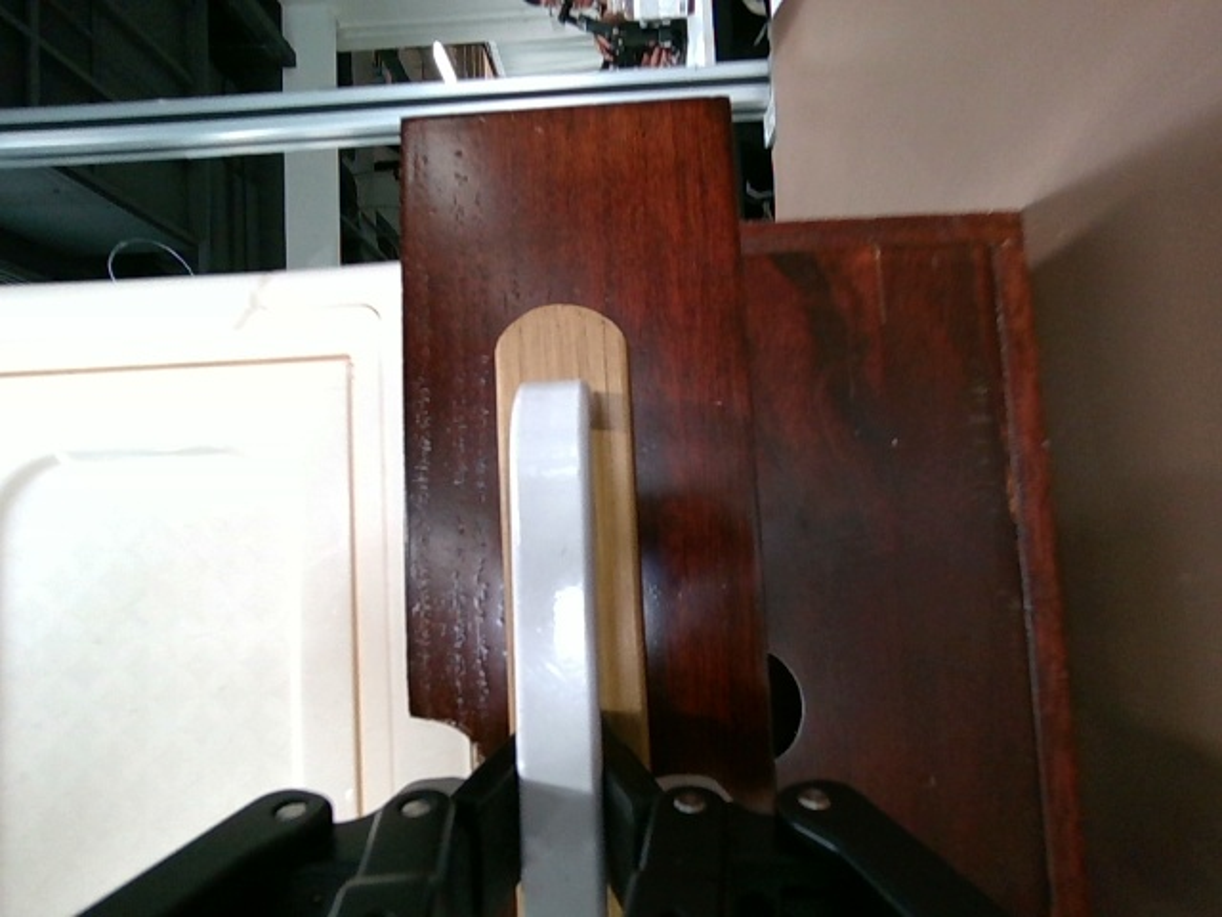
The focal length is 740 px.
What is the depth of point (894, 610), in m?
0.254
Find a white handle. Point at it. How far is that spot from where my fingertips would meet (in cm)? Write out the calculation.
Where the fingertips would meet: at (561, 706), depth ≈ 16.3 cm
White handle: at (558, 631), depth ≈ 11.6 cm
Forward = object depth - fingertip depth = 11.6 - 16.3 = -4.7 cm
Right of the fingertips ≈ 0.3 cm
Down from the fingertips ≈ -2.7 cm
Straight-line distance = √(forward² + right² + down²) = √((-4.7)² + 0.3² + (-2.7)²) = 5.4 cm
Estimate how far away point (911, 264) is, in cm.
25.9
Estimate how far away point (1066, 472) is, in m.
0.236
